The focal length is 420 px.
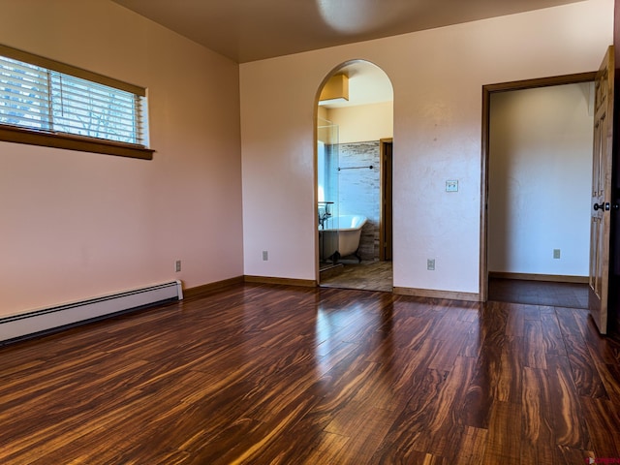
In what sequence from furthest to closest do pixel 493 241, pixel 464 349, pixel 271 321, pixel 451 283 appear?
pixel 493 241, pixel 451 283, pixel 271 321, pixel 464 349

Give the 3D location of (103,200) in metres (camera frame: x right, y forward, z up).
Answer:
(-1.65, 3.34, 0.26)

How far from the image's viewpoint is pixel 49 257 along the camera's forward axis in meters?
2.98

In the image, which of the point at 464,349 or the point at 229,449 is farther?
the point at 464,349

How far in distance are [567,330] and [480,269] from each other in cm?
105

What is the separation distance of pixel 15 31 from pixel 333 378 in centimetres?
297

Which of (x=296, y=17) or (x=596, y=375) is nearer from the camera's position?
(x=596, y=375)

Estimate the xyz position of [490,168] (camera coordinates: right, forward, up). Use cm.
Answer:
(222, 514, 79)

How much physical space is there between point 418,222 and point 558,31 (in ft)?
6.52

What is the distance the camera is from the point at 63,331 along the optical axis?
118 inches

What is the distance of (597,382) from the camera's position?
6.70ft

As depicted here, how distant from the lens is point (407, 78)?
409 cm

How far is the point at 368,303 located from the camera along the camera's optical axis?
3811 mm

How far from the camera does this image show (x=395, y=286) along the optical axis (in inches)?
168

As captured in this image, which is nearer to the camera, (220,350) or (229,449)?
(229,449)

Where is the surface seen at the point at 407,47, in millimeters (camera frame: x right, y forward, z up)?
(945, 4070, 1791)

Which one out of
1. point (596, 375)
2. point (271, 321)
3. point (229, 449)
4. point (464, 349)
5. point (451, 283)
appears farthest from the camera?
point (451, 283)

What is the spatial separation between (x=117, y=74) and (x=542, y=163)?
4541 millimetres

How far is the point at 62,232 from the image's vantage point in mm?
3055

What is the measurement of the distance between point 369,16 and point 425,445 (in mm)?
3400

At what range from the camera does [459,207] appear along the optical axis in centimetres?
394

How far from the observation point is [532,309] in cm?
354

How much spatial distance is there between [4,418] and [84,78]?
248cm
